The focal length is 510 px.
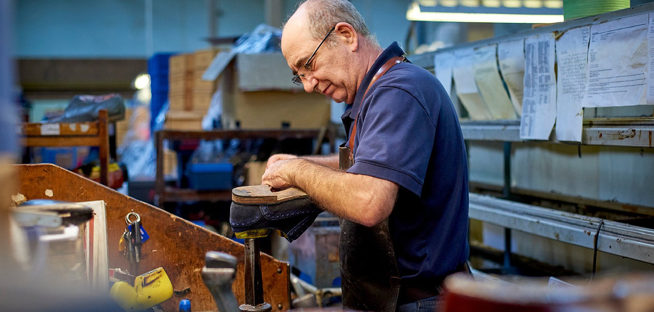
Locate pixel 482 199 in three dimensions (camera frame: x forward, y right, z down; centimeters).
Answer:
(259, 78, 22)

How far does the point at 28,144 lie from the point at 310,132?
1.80 metres

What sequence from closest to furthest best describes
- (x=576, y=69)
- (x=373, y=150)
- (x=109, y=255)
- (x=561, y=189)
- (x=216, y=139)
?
1. (x=373, y=150)
2. (x=109, y=255)
3. (x=576, y=69)
4. (x=561, y=189)
5. (x=216, y=139)

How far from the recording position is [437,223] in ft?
4.56

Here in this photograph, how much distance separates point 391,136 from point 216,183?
8.13ft

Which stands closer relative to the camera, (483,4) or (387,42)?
(483,4)

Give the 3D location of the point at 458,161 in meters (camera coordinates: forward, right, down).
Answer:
(1.42, 0.36, 0.02)

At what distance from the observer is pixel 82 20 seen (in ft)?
37.3

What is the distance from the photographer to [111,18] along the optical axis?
452 inches

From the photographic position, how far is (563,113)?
208 cm

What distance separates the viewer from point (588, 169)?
104 inches

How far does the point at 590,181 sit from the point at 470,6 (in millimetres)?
1185

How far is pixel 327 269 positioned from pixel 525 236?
127 centimetres

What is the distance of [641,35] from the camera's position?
1727 millimetres

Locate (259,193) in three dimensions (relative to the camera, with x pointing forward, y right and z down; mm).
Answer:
(1365, -178, 99)

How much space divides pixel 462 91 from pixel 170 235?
1.77 m

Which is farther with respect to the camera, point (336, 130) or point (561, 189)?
point (336, 130)

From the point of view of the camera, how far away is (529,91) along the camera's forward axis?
2.26 meters

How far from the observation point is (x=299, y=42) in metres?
1.59

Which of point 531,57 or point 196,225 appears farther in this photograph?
point 531,57

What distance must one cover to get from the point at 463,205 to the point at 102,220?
1.04m

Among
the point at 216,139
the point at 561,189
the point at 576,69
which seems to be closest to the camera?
the point at 576,69

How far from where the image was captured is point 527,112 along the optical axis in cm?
228
